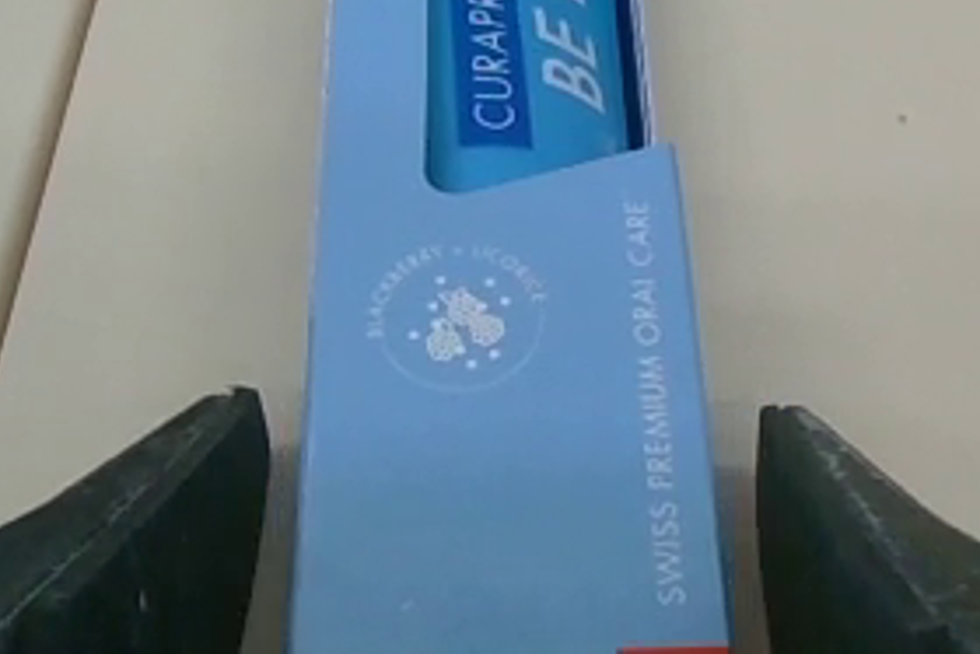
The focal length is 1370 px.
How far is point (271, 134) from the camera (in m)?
0.179
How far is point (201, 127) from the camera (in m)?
0.179
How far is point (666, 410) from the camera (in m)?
0.123
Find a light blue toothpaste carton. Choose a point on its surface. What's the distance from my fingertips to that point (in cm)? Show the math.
Where the fingertips would meet: at (506, 429), depth ≈ 14.8 cm
Light blue toothpaste carton: at (491, 194), depth ≈ 13.6 cm
Ahead = object depth - fingertip depth = 13.6 - 14.8 = -1.2 cm
Right of the fingertips ≈ -0.1 cm
Down from the fingertips ≈ -2.5 cm
Total distance = sqrt(ahead^2 + right^2 + down^2) = sqrt((-1.2)^2 + (-0.1)^2 + (-2.5)^2) = 2.8 cm
